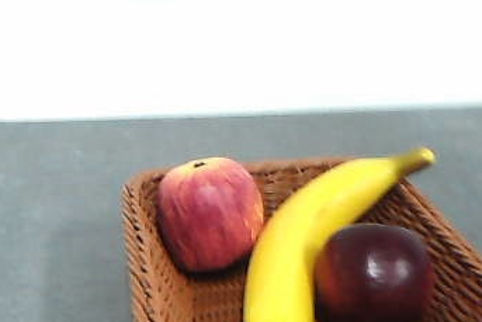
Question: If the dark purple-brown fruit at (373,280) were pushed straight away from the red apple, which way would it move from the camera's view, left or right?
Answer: right

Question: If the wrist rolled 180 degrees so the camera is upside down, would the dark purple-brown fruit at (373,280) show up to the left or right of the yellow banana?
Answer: left

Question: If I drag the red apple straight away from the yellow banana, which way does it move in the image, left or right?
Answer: left

